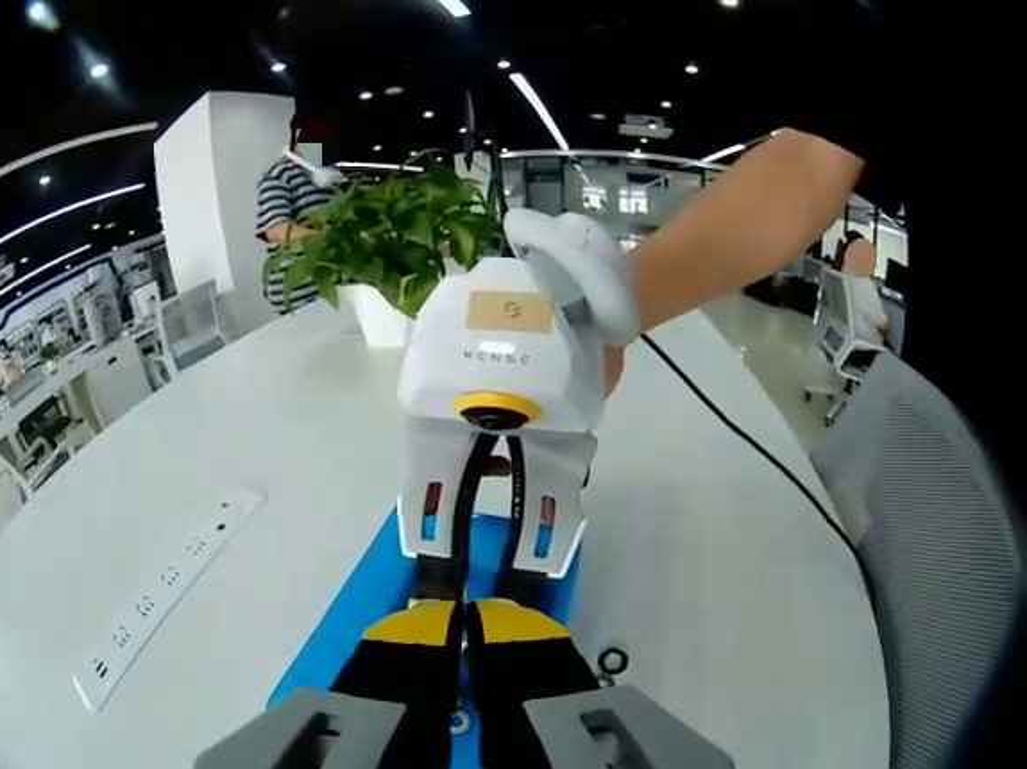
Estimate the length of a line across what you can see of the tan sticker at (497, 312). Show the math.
Actual span ≈ 2.5 cm
Endpoints: (467, 312), (551, 312)
Span in the image = 551 - 467 = 84 px
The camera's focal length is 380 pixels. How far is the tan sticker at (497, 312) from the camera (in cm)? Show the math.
Distance from the camera = focal length · actual span / span in the image = 380 · 2.5 / 84 = 11.3 cm
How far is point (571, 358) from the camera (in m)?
0.105
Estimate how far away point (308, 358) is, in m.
0.670
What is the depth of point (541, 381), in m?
0.106
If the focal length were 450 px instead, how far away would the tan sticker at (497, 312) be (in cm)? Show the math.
Distance from the camera = focal length · actual span / span in the image = 450 · 2.5 / 84 = 13.4 cm
